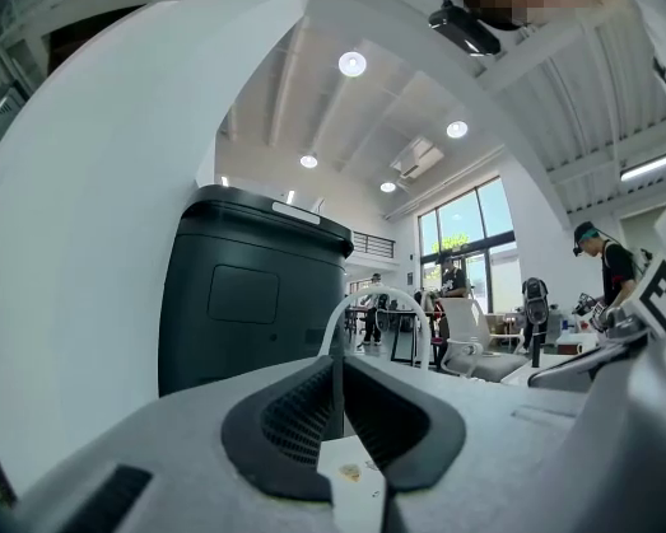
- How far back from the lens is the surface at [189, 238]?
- Roughly 39 cm.
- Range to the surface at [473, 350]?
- Roughly 113 cm.
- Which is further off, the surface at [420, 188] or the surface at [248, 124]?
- The surface at [420, 188].
